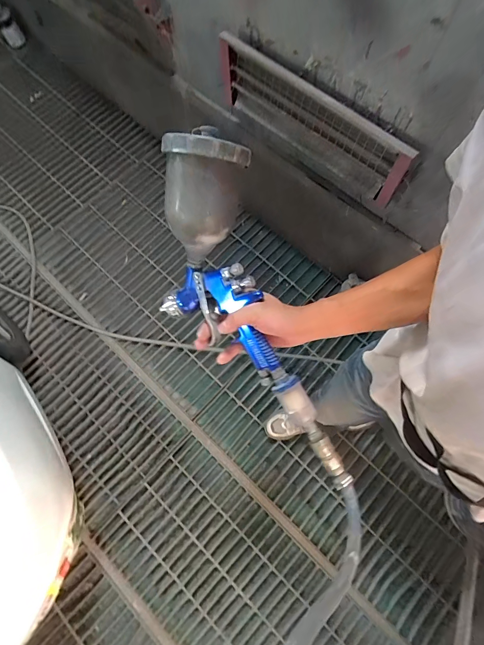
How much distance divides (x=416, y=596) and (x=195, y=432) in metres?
0.95

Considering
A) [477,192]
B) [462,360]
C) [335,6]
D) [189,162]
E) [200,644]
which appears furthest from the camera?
[200,644]

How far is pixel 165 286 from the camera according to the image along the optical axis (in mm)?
1486

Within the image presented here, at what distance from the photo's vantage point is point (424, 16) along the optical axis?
60.3 centimetres

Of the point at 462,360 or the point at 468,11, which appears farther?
the point at 468,11

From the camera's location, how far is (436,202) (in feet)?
2.91

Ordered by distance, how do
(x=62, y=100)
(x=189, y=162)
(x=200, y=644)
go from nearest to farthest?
1. (x=189, y=162)
2. (x=200, y=644)
3. (x=62, y=100)

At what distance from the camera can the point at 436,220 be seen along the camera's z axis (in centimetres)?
91.7

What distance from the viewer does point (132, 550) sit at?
4.022 feet

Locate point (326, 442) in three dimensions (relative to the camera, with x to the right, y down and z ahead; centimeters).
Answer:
(10.8, 15.4, 43.2)

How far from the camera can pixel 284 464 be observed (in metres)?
1.31

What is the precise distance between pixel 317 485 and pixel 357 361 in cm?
80.8

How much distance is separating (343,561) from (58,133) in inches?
86.45

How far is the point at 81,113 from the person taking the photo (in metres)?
1.60

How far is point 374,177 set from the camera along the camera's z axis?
876 millimetres

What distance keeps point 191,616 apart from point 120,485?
0.51 metres

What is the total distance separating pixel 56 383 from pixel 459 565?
1646 millimetres

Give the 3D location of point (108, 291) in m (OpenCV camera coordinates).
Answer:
(-0.587, -0.138, 1.485)

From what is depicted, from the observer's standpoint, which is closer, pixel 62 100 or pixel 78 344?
pixel 78 344

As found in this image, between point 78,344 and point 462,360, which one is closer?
point 462,360

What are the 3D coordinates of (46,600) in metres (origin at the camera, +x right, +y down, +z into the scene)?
(-0.502, 0.715, 0.868)

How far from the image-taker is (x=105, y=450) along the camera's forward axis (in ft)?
4.37

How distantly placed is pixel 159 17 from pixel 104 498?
1.61 m
